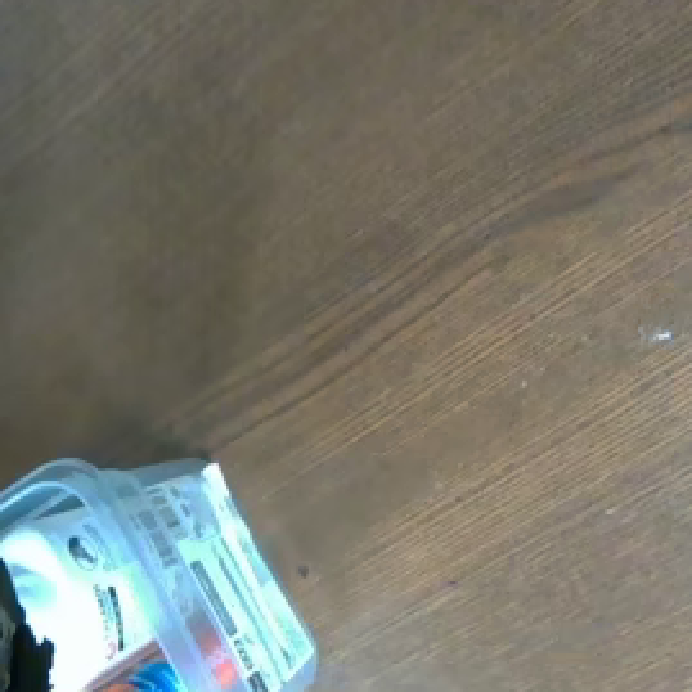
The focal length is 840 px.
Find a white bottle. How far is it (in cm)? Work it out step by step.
Location: (70, 572)
Opposite edges: (47, 518), (106, 675)
Apparent span = sqrt((106 - 47)^2 + (675 - 518)^2) = 168 px
Physical span: about 5.8 cm
Distance from the camera = focal length * physical span / apparent span = 840 * 5.8 / 168 = 29.0 cm
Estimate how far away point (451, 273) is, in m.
0.35
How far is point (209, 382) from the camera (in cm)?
38.1
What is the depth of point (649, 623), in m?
0.33
